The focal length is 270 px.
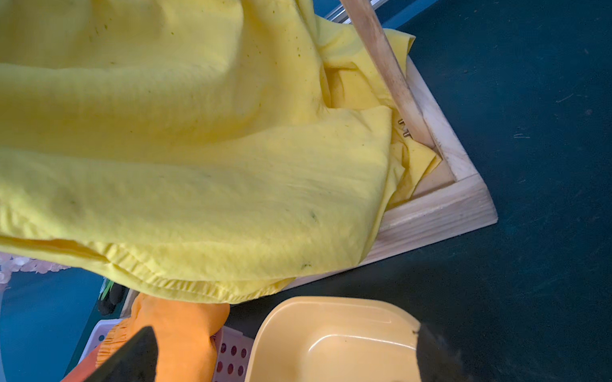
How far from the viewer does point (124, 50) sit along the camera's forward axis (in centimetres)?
17.3

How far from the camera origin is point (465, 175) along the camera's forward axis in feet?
0.74

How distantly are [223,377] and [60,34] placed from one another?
0.28 metres

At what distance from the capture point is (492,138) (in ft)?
0.93

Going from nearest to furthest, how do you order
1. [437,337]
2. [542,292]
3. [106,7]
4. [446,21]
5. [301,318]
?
1. [437,337]
2. [106,7]
3. [542,292]
4. [301,318]
5. [446,21]

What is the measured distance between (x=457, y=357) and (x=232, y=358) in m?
0.24

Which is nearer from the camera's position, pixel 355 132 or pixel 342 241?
pixel 342 241

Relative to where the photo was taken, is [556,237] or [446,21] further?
[446,21]

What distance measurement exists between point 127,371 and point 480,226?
26.8cm

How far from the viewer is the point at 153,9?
192mm

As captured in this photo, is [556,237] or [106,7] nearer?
[106,7]

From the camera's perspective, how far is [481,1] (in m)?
0.38

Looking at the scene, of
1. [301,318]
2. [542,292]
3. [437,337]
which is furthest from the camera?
[301,318]

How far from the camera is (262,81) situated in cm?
25.4

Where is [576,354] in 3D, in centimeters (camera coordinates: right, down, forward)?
(16.9, 9.7, 18.6)

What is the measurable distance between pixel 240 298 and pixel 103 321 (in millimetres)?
420

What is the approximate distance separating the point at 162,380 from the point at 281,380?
0.351 ft

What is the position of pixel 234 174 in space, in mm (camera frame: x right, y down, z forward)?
(-50, -11, 182)

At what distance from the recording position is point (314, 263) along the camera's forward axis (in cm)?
18.2

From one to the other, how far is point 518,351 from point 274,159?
21.5 centimetres

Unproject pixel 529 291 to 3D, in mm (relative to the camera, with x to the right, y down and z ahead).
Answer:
(162, 69, 213)

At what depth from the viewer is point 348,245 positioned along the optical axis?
0.20m

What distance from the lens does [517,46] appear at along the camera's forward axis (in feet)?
1.04
